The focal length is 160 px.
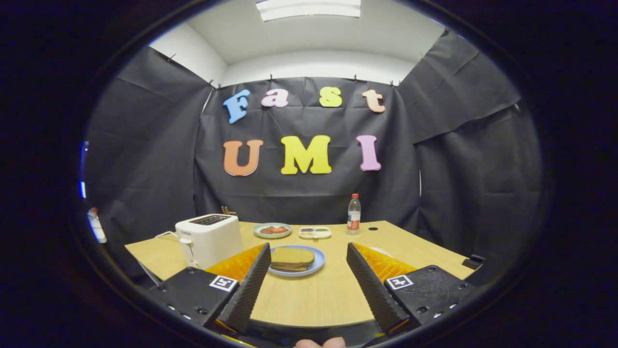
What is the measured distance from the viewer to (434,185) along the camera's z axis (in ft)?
2.65

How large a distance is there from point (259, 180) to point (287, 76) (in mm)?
1091

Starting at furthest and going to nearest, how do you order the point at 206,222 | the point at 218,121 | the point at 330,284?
the point at 218,121 → the point at 206,222 → the point at 330,284

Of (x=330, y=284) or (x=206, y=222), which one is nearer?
(x=330, y=284)

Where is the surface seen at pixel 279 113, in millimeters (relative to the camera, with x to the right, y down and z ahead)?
(-261, -566, 1090)

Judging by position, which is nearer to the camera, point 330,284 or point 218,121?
point 330,284

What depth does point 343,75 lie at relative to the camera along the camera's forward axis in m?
1.11

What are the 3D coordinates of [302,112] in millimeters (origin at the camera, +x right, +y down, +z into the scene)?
(-85, -570, 1097)

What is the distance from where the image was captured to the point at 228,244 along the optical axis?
36.9cm

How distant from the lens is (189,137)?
868 mm

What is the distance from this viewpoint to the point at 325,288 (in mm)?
292

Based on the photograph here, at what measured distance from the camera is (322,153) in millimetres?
1091

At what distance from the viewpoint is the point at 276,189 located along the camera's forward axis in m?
1.05

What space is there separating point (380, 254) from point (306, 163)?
100.1 centimetres

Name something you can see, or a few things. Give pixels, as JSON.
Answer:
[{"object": "square black-and-white tag", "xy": [223, 283]}]

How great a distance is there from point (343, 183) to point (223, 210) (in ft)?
2.56

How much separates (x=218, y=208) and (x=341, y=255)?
0.97m

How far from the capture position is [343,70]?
111.2cm
